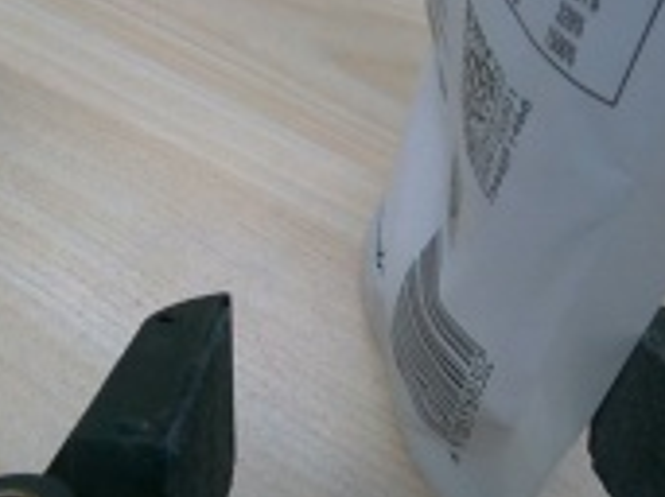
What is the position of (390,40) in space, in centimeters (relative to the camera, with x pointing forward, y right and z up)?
(23.4, 1.6, 5.6)

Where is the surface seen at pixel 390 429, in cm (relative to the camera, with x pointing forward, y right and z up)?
(15.6, 1.1, -3.4)

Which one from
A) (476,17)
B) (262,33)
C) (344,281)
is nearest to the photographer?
(476,17)

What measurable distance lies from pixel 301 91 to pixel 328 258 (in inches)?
2.18

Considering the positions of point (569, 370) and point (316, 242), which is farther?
point (316, 242)

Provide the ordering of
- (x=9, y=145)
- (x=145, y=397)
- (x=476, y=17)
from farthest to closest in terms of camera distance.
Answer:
(x=9, y=145) > (x=476, y=17) > (x=145, y=397)

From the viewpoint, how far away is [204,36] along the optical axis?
231 mm

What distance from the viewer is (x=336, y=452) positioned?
15.2 cm

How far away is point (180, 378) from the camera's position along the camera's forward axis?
0.079 metres

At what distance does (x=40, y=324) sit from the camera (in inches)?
6.56

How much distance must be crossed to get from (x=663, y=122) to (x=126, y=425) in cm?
5.3

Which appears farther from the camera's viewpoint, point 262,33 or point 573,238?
point 262,33

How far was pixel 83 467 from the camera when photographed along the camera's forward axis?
69 millimetres

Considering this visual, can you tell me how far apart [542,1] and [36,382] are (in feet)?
0.386

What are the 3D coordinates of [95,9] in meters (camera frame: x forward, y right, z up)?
(0.235, -0.064, 0.065)

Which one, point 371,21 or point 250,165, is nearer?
point 250,165

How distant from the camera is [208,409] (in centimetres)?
8.2

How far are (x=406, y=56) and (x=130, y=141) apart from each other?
0.254ft

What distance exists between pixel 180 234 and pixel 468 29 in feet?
0.328

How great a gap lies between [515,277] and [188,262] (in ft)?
0.313

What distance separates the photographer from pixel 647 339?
0.086m

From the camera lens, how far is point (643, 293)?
82 mm

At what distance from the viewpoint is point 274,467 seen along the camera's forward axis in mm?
150
